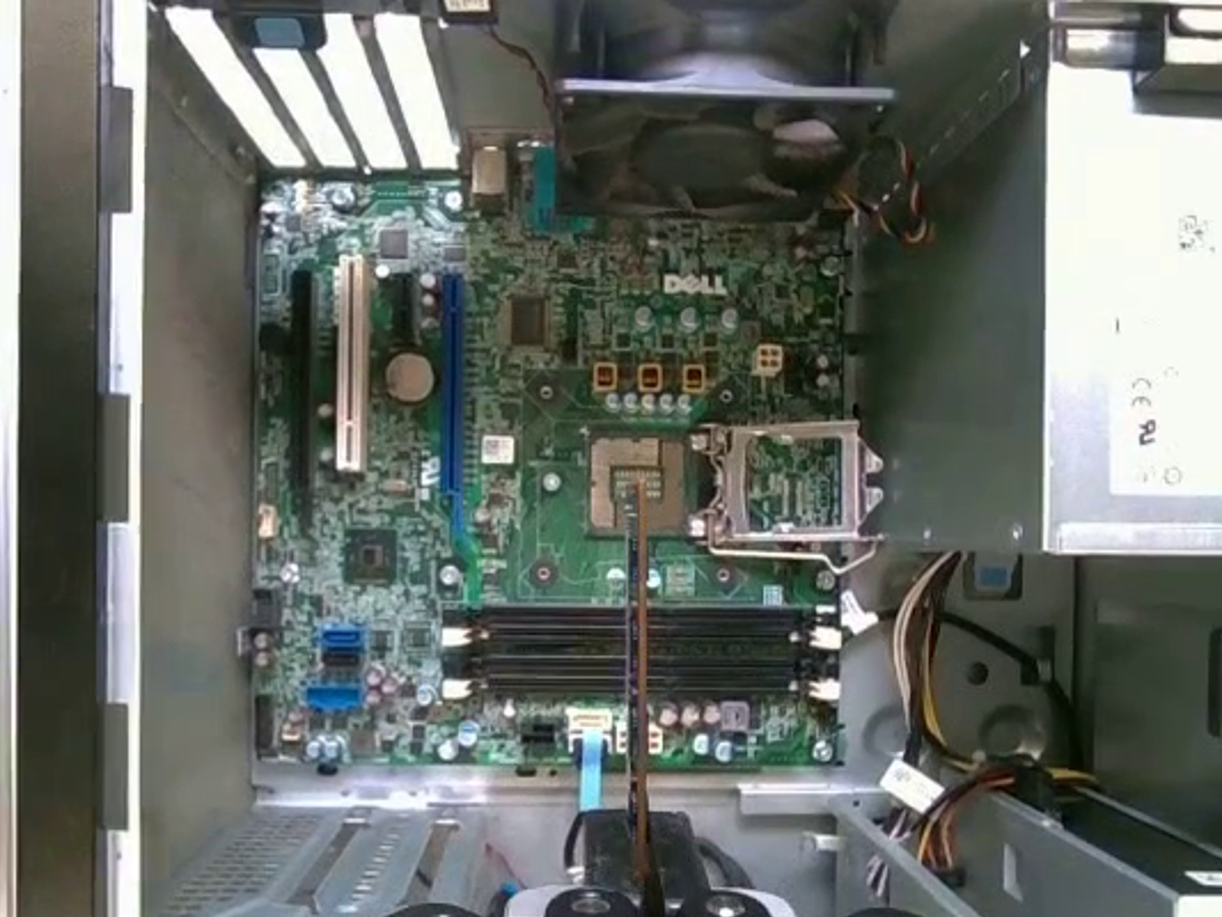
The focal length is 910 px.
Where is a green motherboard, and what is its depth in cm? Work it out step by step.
Position in the image: (555, 361)
Edges: (540, 761), (544, 195)
Apparent size = sqrt((544 - 540)**2 + (761 - 195)**2) = 566 px
True size ~ 22.9 cm
Distance from the camera = focal length * true size / apparent size = 910 * 22.9 / 566 = 36.8 cm
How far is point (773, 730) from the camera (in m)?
0.38
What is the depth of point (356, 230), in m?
0.37
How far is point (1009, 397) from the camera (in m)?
0.26
